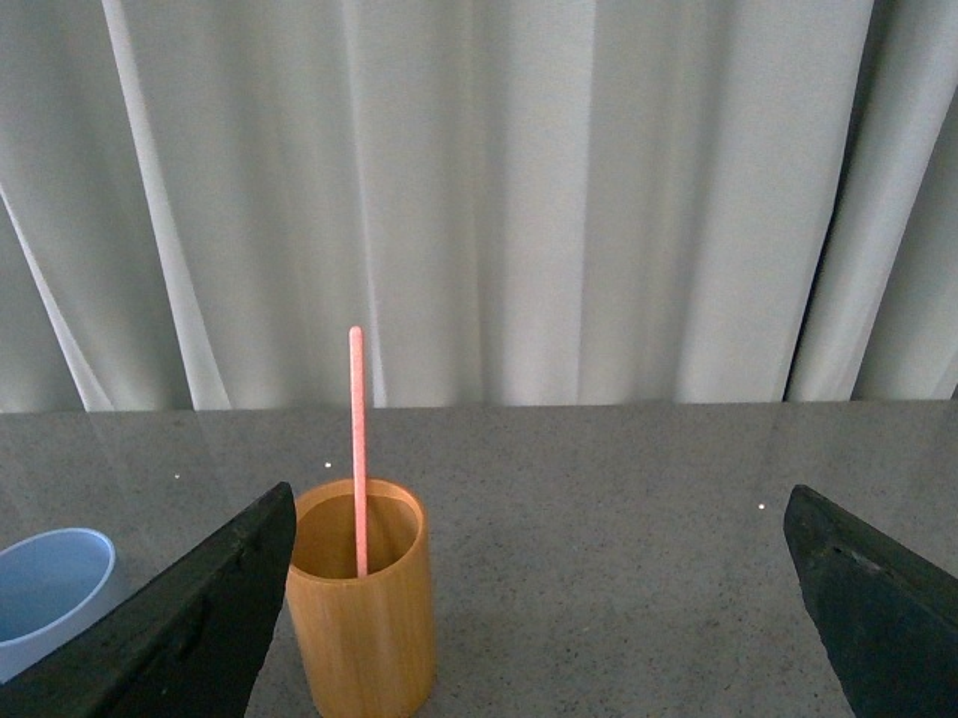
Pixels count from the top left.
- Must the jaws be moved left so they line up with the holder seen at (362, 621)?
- Yes
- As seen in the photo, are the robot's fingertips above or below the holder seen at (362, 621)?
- Above
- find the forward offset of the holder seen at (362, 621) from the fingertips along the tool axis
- 4.6 in
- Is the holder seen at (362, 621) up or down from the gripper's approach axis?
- Down
